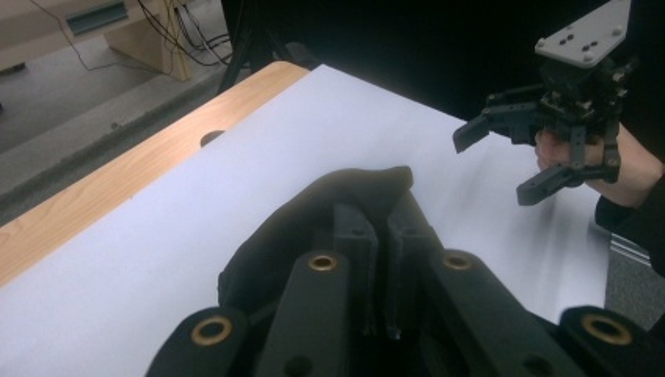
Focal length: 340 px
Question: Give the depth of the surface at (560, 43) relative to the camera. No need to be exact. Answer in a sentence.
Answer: The z-distance from the camera to the surface at (560, 43) is 11 inches.

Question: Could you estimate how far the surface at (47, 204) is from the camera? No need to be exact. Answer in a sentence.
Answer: The distance between the lens and the surface at (47, 204) is 16 inches.

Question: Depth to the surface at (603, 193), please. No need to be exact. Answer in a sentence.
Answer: The distance from the camera to the surface at (603, 193) is 14 inches.

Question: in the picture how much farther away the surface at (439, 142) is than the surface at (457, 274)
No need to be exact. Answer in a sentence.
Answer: The surface at (439, 142) is farther from the camera than the surface at (457, 274) by 17 inches.

